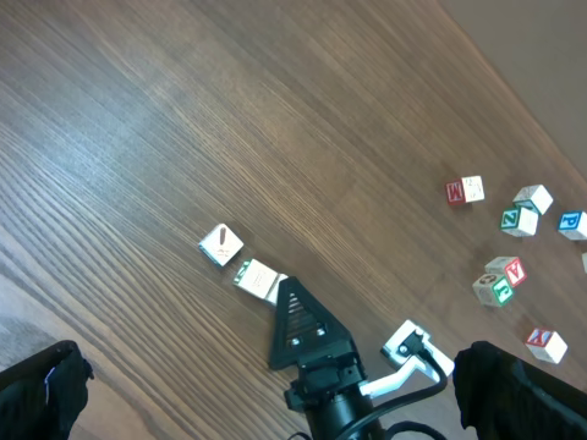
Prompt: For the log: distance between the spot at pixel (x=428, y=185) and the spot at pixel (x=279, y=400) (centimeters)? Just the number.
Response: 31.3

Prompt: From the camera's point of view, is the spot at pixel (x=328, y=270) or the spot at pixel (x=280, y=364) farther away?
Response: spot at pixel (x=328, y=270)

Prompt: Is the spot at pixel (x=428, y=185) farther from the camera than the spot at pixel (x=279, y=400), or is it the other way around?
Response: spot at pixel (x=428, y=185)

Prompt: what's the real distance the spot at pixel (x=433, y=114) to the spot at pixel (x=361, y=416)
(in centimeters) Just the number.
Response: 38.2

